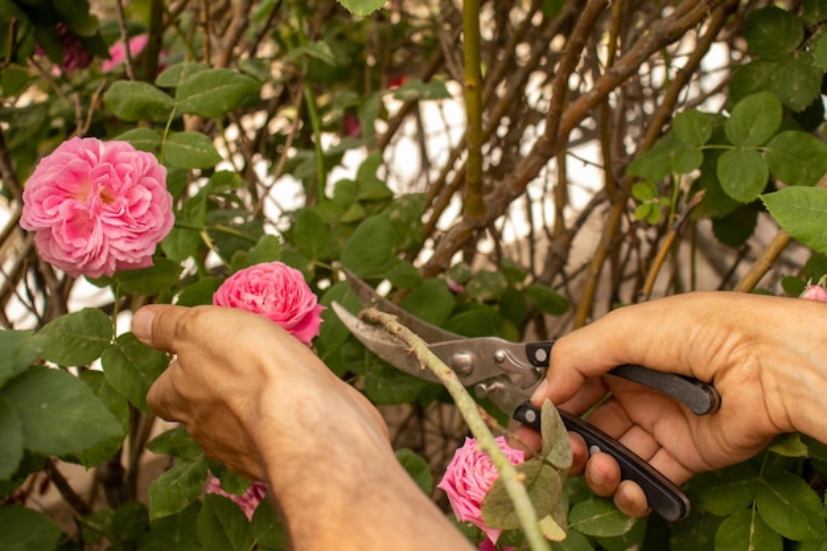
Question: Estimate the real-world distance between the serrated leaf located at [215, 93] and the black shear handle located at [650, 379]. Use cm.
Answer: about 27.5 cm

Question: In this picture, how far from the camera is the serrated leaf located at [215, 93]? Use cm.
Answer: about 76.5 cm

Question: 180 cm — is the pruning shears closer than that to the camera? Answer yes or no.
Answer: yes

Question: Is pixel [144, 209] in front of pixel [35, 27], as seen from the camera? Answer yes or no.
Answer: yes

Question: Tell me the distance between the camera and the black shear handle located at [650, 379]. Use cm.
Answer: about 69.9 cm

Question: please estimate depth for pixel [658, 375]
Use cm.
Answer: about 69.7 cm

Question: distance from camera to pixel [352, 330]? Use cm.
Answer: about 75.8 cm

